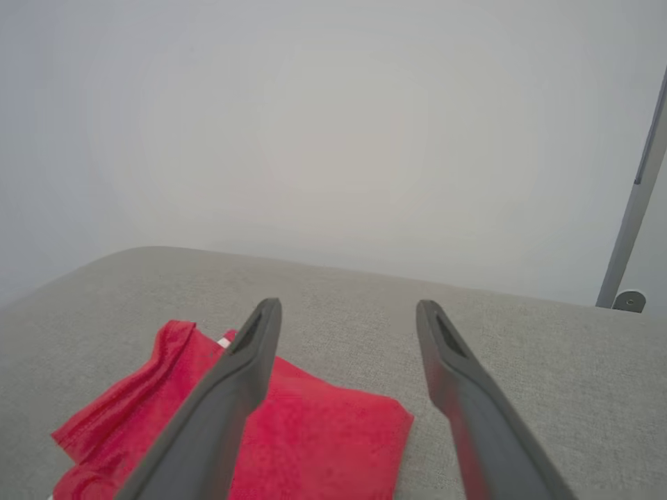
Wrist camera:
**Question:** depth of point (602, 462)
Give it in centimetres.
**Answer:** 21.3 cm

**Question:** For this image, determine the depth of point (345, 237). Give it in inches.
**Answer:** 26.2 in

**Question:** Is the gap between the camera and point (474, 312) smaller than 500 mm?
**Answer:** yes

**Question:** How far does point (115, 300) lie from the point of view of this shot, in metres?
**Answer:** 0.473 m

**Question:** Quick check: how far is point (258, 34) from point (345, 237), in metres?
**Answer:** 0.372 m

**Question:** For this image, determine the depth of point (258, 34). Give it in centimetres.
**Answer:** 54.0 cm

